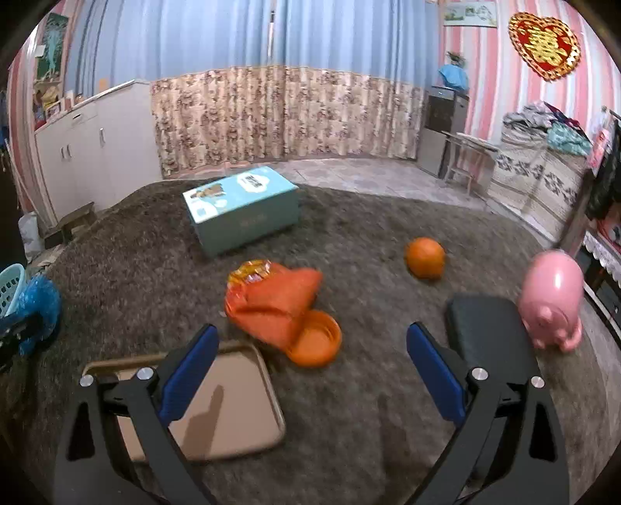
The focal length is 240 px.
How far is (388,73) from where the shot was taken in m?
1.85

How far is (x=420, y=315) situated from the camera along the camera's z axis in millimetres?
174

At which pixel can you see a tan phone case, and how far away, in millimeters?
(224, 408), 113 millimeters

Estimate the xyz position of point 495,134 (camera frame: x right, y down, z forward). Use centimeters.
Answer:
(184.0, -120.5, 161.6)

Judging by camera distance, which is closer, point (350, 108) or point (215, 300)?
point (215, 300)

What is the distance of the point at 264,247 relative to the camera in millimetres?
232

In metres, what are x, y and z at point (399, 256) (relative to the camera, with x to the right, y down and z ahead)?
(0.088, 0.001, 0.226)

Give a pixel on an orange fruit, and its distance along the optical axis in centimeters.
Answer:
(425, 257), 19.8 centimeters

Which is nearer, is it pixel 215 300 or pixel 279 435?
pixel 279 435

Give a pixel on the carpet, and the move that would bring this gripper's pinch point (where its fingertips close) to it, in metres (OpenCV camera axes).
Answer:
[349,427], offset (0.021, 0.060, -0.021)

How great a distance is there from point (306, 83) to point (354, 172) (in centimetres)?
96.8

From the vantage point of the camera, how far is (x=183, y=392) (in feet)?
0.22

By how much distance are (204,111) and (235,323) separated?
216.4 centimetres

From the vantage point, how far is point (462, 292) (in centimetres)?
19.1

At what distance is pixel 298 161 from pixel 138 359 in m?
2.29

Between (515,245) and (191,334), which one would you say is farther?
(515,245)

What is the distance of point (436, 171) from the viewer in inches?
87.28

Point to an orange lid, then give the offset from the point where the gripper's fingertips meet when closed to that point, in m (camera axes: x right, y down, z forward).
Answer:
(316, 342), offset (0.003, 0.021, 0.024)

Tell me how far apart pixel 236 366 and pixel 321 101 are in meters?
2.37

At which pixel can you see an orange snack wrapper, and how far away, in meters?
(275, 298), 0.148 meters

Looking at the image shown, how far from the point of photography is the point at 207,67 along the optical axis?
1.40 m

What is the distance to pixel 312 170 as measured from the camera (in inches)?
79.00

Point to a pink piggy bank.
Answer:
(552,298)
